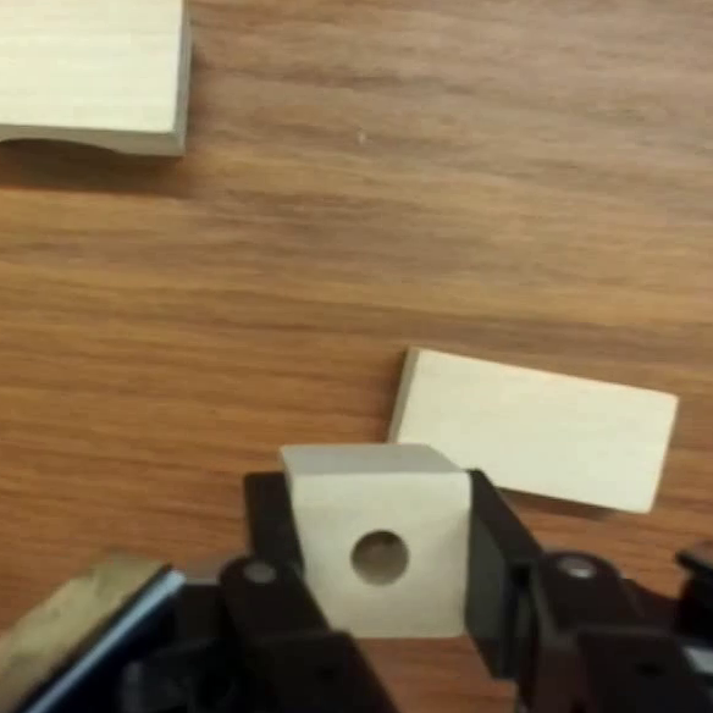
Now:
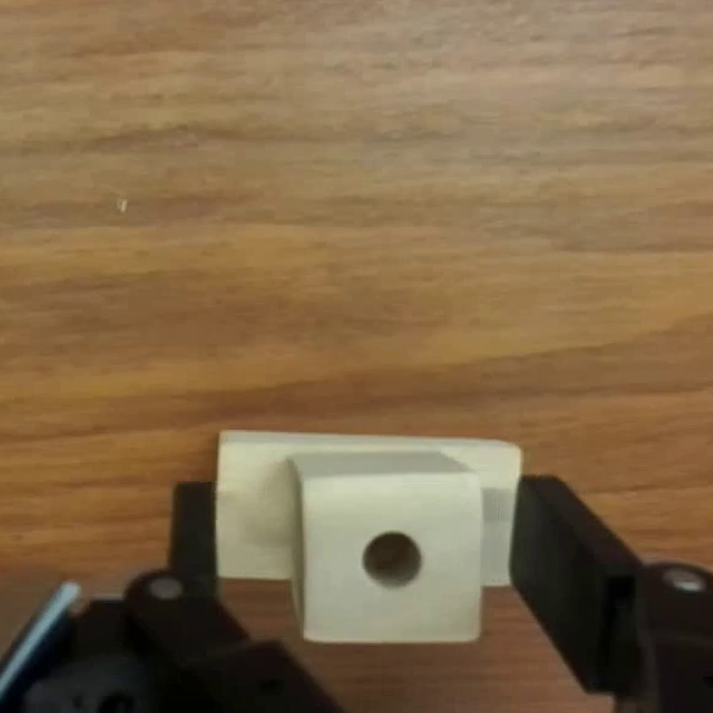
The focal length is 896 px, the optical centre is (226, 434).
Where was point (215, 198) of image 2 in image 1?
[443, 144]
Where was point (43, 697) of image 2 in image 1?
on the gripper
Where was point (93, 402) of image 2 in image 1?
[303, 303]
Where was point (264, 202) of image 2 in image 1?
[484, 153]
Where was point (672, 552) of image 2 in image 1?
out of view
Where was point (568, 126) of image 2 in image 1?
out of view
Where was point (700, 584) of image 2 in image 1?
on the gripper
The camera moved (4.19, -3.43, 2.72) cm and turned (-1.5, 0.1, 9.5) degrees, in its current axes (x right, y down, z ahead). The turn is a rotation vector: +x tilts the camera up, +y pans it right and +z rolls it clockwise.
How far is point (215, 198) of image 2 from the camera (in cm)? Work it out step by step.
In image 1: (443, 144)
Lens distortion: small
Without the rotation = (443, 144) rotated by (1.5, -0.1, -9.5) degrees = (390, 86)
Parallax in x = 390 - 215 = 175 px
Pixels from centre = 390 - 226 = 164 px
Depth = (focal length * move right - pixels from centre * move ahead) / parallax = (896 * 4.19 - 164 * 2.72) / 175 = (3754.24 - 446.08) / 175 = 3308.16 / 175 = 18.9 cm
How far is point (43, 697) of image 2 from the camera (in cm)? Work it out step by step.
In image 1: it moves with the camera, so can't triangulate
Depth by eye: about 10.8 cm
